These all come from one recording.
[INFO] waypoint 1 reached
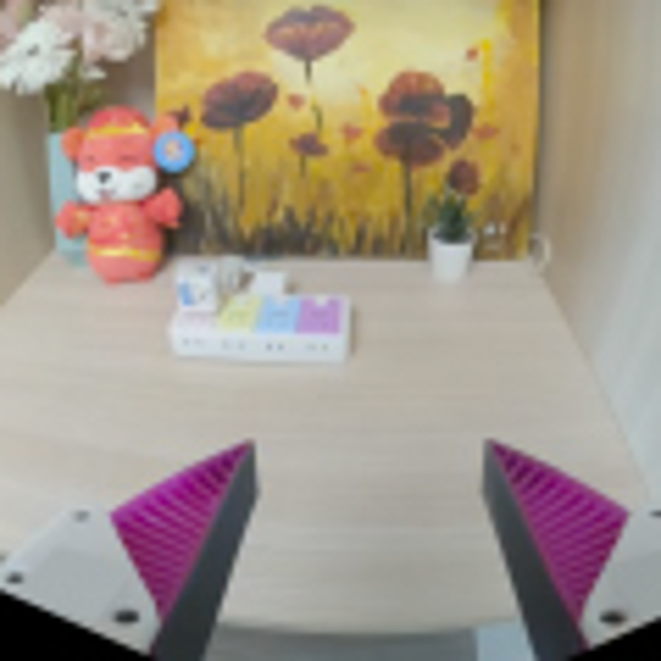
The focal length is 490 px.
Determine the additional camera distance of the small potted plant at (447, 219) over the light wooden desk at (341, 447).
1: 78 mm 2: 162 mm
2
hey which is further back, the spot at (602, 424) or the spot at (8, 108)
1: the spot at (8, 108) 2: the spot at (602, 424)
1
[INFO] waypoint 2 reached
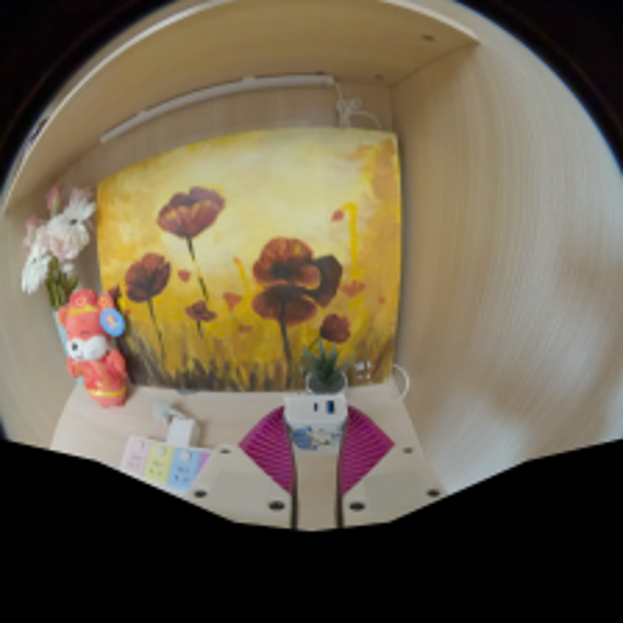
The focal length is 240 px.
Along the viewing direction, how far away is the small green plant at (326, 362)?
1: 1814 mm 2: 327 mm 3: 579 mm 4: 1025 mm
2
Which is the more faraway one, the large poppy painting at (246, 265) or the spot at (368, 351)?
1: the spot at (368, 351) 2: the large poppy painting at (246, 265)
1
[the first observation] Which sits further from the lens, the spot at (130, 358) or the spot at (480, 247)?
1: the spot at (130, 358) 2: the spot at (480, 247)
2
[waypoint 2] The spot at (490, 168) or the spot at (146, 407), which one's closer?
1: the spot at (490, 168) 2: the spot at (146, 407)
1
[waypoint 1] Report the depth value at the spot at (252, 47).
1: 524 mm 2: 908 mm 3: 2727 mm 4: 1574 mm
1
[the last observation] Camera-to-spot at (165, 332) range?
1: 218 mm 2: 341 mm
2
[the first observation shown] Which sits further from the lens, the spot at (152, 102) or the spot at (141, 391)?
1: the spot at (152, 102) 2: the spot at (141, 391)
1
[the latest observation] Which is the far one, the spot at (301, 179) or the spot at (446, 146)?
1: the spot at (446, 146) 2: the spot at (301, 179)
2
